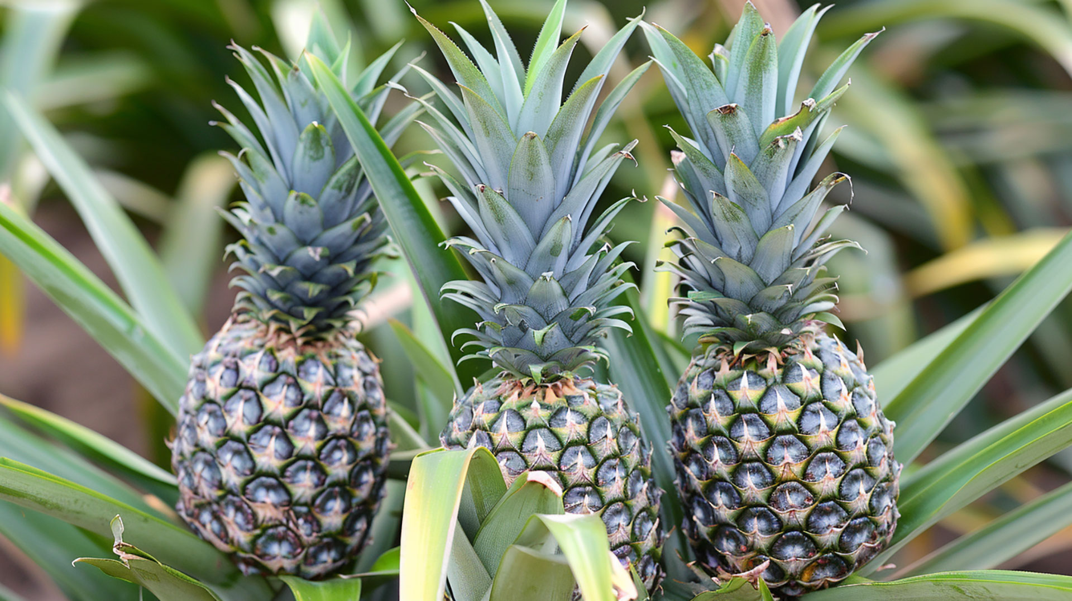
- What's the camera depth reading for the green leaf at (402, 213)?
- about 498 millimeters
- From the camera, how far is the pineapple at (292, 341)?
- about 521 millimeters
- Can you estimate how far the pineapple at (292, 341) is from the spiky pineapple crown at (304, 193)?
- about 86 millimeters
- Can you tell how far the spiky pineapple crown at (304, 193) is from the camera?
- about 491 millimeters
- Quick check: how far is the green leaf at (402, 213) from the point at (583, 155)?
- about 105 millimeters
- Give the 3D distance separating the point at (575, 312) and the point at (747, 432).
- about 103 millimeters
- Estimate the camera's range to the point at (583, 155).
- about 460 millimeters
